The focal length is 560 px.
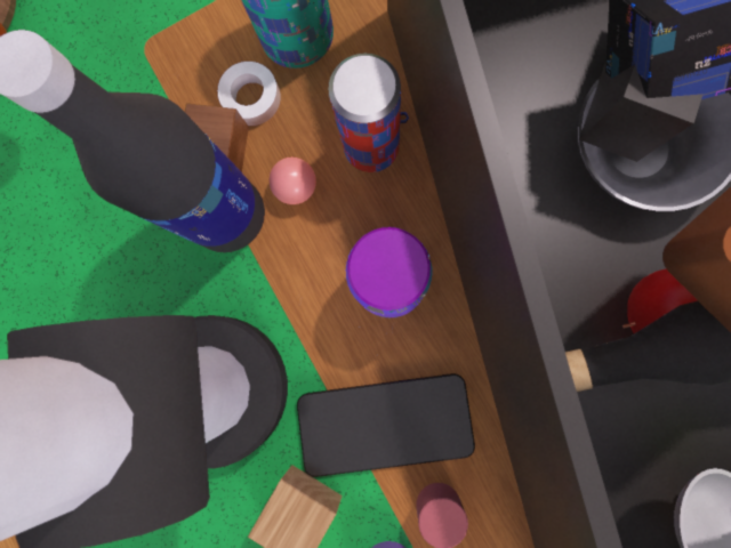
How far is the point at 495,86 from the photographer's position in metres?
0.54

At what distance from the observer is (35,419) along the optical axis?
234 mm

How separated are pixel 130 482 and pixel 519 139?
429mm

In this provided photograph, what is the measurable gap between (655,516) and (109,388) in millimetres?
459

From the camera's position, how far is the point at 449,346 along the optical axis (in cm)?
51.7

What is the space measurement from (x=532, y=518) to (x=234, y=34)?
523 millimetres

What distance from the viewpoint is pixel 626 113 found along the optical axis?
0.41 m

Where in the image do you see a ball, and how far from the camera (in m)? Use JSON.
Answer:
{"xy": [292, 180], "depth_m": 0.498}

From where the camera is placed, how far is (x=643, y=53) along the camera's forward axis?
1.245ft

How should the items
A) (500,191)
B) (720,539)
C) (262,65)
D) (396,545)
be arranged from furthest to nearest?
(262,65)
(396,545)
(720,539)
(500,191)

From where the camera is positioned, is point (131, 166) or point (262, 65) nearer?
point (131, 166)

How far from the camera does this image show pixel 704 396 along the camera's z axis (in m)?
0.50

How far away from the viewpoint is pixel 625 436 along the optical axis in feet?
1.63

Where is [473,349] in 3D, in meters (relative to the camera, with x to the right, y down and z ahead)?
(0.099, 0.069, 0.516)

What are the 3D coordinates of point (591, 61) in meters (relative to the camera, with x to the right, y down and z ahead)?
(0.214, -0.203, 0.536)

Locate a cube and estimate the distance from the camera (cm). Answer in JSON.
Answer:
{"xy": [296, 513], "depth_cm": 45.8}

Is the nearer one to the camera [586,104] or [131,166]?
[131,166]

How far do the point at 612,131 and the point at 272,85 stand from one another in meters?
0.30

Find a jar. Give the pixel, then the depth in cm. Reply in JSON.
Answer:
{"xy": [388, 272], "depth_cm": 41.7}

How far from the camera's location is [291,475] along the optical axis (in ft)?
1.59
